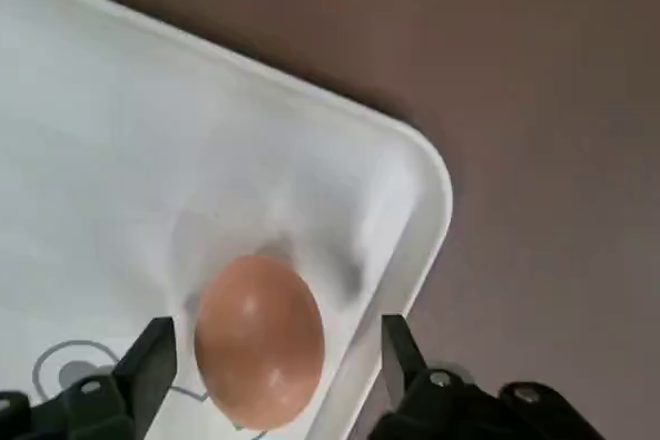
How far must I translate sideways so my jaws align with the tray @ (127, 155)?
2.0 inches to the left
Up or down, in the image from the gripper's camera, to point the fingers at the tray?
up
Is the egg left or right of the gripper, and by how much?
0.2 inches to the left
